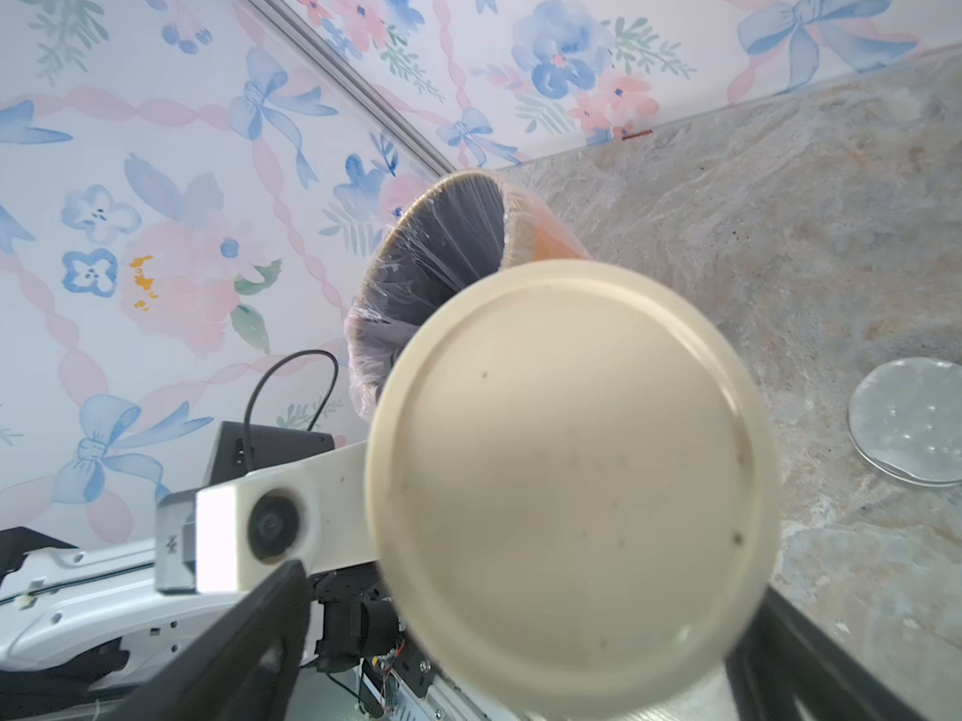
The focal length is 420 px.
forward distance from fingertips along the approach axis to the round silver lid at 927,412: 0.184 m.
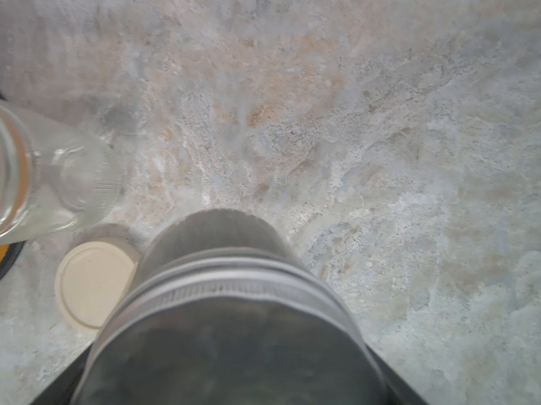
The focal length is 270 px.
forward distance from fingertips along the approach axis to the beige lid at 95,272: 0.125 m.
